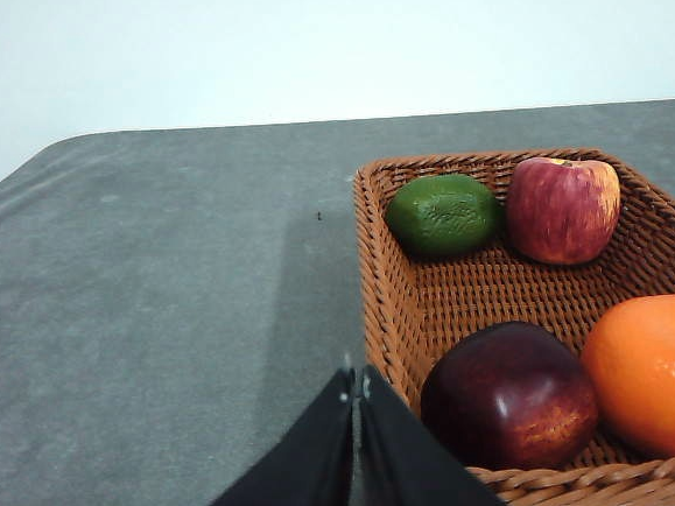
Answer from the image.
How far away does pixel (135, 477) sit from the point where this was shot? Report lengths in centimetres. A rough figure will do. 26 cm.
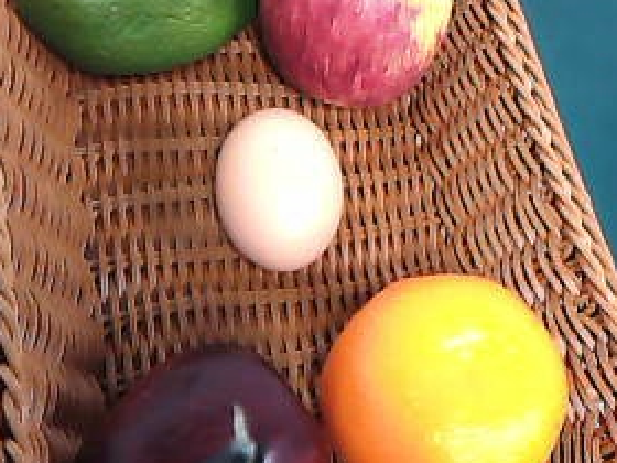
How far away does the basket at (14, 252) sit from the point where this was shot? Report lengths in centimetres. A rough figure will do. 30 cm.
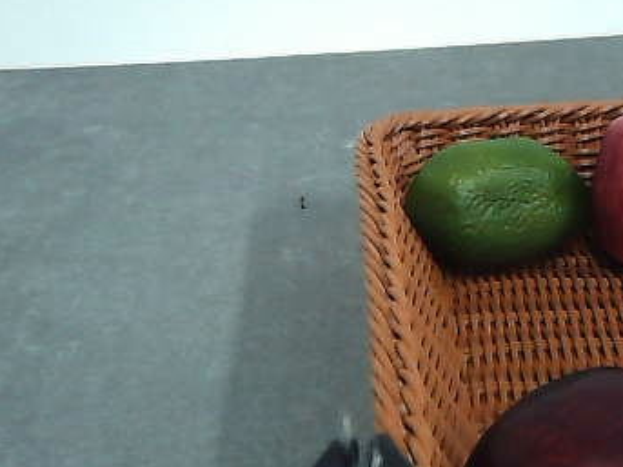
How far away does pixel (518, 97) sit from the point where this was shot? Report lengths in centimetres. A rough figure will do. 61 cm.
